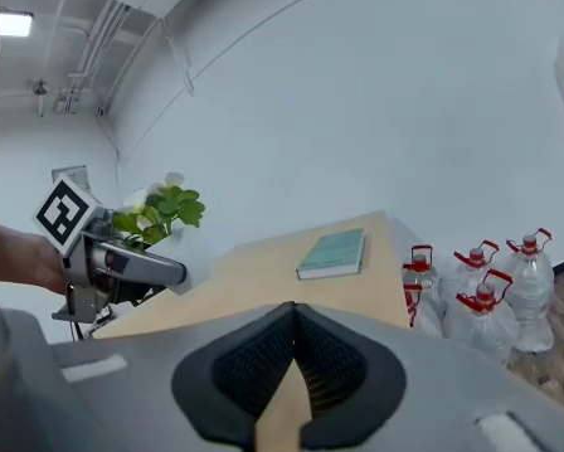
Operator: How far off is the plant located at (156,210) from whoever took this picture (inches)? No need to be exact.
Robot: 8 in
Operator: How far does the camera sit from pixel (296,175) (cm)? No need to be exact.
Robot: 104 cm
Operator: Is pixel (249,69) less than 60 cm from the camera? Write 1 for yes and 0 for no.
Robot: 0
